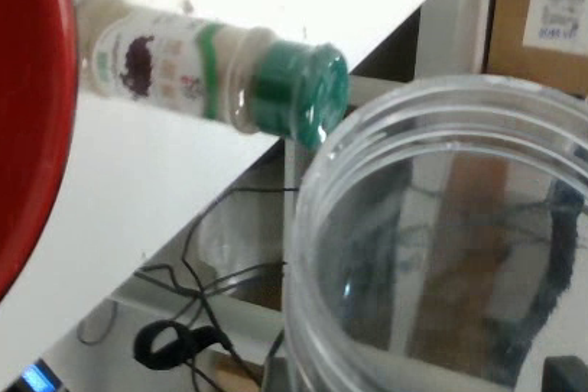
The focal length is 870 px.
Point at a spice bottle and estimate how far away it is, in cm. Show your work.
Pixel: (237, 77)
Edges: (198, 116), (219, 24)
Apparent size = √((219 − 198)² + (116 − 24)²) = 94 px
True size ≈ 3.3 cm
Distance = focal length × true size ÷ apparent size = 870 × 3.3 ÷ 94 = 30.5 cm
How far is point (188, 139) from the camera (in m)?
0.427
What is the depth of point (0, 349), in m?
0.343
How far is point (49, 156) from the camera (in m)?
0.250
